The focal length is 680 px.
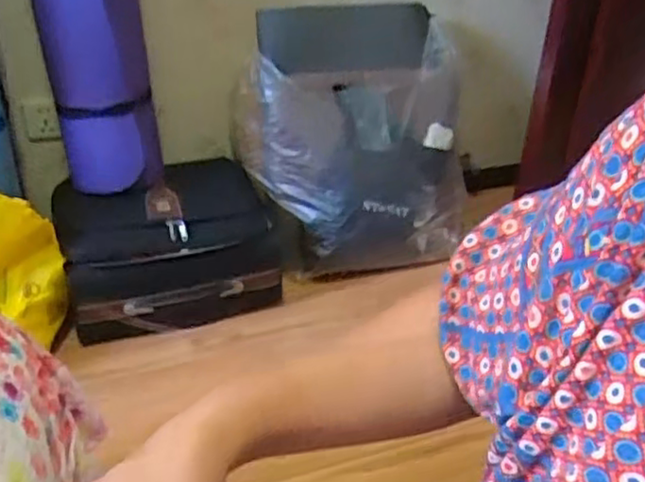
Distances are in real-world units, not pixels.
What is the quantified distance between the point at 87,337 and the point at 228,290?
0.29m

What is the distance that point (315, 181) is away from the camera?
60.22 inches

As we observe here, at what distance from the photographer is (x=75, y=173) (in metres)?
1.61

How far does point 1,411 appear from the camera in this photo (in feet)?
2.04

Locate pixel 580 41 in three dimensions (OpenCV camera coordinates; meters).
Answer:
(0.568, -0.441, 1.479)

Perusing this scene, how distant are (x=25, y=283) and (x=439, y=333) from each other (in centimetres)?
103.2

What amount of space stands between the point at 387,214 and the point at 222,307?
431 millimetres

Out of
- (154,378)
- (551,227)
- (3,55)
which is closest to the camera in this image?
(551,227)

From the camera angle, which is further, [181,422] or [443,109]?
[443,109]

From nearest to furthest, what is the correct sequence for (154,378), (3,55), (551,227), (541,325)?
(541,325) < (551,227) < (154,378) < (3,55)

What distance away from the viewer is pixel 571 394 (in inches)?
11.53

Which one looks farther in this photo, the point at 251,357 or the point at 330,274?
the point at 330,274

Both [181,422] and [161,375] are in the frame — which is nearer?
[181,422]

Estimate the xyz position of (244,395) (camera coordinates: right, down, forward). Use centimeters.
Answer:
(-4.5, 8.9, 39.0)

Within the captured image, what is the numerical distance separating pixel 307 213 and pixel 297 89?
0.915 feet

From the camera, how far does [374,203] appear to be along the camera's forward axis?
153.0 cm

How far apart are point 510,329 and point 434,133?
1250 millimetres

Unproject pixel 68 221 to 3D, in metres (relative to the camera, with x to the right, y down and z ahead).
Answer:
(-0.504, -0.039, 1.358)

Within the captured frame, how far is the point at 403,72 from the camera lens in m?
1.54

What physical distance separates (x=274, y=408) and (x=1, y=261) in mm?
1017

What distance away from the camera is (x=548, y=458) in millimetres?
318

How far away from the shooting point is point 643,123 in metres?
0.28

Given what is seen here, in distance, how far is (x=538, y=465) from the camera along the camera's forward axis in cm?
32.2
